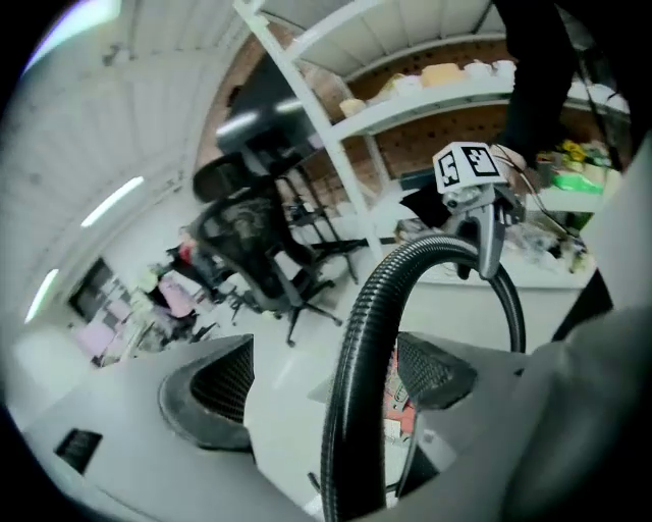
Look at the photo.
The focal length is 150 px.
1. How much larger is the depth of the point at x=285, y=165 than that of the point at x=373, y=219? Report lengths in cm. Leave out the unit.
27.6
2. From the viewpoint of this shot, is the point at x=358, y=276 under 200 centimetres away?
Yes.
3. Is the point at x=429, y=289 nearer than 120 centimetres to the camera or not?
Yes.
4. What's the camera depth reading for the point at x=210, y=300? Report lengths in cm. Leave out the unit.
141.5
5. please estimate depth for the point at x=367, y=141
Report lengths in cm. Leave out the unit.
94.9
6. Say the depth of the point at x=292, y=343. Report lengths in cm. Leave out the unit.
105.0
